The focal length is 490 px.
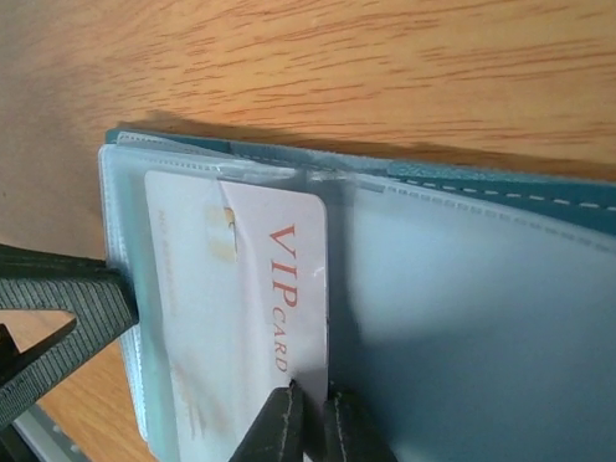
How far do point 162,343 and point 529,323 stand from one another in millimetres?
93

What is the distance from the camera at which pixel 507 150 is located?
6.6cm

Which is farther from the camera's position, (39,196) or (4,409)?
(39,196)

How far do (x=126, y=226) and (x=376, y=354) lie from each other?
0.07m

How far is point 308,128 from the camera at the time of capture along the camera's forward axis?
0.09m

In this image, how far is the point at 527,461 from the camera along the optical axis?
0.07m

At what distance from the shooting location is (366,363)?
85 mm

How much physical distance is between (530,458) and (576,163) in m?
0.04

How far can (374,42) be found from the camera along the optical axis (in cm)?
7.7

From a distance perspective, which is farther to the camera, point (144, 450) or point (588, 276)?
point (144, 450)

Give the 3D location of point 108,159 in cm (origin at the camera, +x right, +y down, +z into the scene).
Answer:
(-5.0, -1.8, 12.2)

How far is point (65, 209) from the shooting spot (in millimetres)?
188

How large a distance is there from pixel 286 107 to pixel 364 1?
0.03m

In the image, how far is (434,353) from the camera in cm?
7.5

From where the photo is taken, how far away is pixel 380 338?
0.08m

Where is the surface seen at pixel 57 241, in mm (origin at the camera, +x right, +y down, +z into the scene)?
(-103, 4, 201)

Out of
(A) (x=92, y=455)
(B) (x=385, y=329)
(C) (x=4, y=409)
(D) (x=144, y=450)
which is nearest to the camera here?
(B) (x=385, y=329)

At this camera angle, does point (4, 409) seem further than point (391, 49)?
Yes

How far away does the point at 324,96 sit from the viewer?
87 millimetres

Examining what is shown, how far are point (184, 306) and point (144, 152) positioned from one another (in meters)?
0.04

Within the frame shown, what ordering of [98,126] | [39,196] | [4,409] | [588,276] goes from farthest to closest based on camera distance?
[39,196], [98,126], [4,409], [588,276]

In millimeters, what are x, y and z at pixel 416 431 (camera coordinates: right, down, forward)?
(18, 34, 81)

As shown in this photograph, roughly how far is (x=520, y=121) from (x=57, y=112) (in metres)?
0.16
